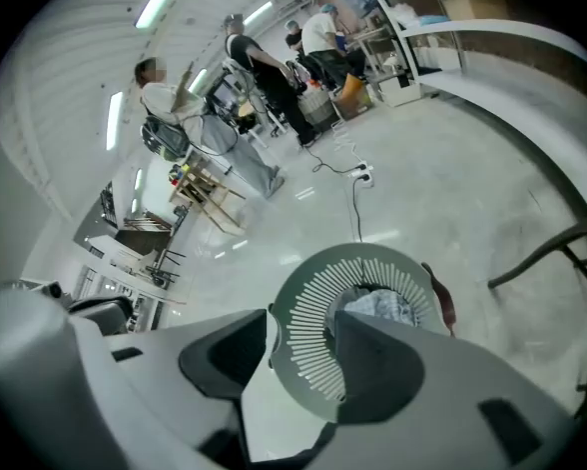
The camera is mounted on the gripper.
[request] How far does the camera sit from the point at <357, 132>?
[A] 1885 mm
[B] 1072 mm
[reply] B
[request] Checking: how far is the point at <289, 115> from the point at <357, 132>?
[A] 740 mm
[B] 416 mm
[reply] A
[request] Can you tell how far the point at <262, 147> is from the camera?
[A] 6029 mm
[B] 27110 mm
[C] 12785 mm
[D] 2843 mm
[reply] D
